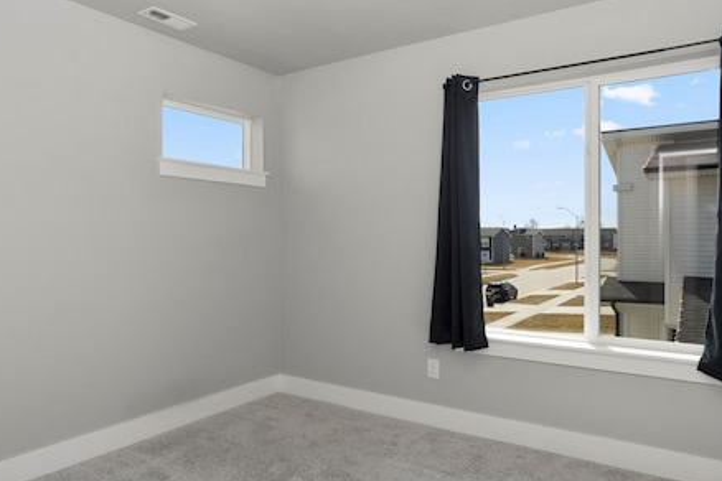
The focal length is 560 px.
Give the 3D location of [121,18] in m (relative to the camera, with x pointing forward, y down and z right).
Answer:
(3.13, -1.26, -1.36)

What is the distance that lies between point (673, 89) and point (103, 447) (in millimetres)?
3587

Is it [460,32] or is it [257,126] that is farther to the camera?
[257,126]

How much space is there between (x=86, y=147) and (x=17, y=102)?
1.29 ft

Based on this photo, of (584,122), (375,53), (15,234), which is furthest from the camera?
(375,53)

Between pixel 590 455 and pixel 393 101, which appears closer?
pixel 590 455

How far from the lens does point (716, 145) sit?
2.83 meters

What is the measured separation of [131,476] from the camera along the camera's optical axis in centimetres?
273

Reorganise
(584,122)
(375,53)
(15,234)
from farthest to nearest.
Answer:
(375,53) → (584,122) → (15,234)

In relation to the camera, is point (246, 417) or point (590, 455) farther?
point (246, 417)

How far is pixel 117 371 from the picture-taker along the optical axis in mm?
3133

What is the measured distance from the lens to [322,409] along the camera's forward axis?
3830 mm

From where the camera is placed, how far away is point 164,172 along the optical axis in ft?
11.1

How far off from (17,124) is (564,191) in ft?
9.59

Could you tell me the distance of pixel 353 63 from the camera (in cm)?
388

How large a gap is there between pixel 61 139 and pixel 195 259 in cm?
110

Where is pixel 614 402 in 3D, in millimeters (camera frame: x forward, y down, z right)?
(2954, 851, 1322)

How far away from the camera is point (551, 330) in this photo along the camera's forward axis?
3.31 metres

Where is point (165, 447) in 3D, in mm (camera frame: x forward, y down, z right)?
(3115, 1172, -1108)

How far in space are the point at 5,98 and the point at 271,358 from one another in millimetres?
2462

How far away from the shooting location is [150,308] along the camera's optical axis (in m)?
3.32

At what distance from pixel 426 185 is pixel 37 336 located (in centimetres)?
237

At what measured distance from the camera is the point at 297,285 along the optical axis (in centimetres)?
420
